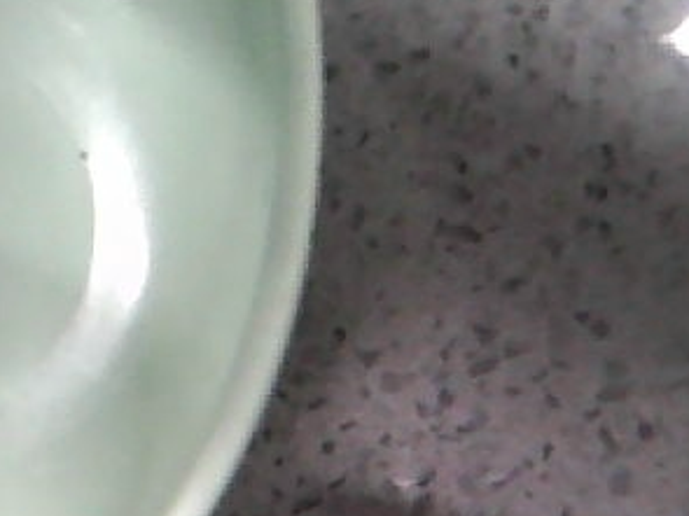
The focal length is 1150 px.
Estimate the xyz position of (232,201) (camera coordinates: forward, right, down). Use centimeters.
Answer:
(12.4, -1.2, -0.6)

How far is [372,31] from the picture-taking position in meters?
0.153

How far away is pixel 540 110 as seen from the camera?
148mm

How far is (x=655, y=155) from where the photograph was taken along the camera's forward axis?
145 mm

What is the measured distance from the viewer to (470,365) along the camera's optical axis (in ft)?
0.471

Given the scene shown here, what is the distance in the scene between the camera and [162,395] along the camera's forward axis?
5.12 inches

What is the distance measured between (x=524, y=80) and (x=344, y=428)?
0.160 feet

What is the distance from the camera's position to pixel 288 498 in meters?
0.144

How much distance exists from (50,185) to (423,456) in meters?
0.060

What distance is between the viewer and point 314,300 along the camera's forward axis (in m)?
0.148

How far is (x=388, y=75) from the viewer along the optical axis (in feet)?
0.496

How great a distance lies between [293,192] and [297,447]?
6.2cm

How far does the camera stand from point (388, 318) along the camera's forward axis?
0.146 metres

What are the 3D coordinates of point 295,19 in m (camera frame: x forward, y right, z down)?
(0.092, -0.004, -0.019)

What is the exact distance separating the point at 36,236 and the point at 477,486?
0.065 meters

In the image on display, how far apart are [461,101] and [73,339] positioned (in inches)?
2.28

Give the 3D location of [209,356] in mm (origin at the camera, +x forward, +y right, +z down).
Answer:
(122, -14, 10)

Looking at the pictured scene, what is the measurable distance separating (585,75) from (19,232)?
7.4cm
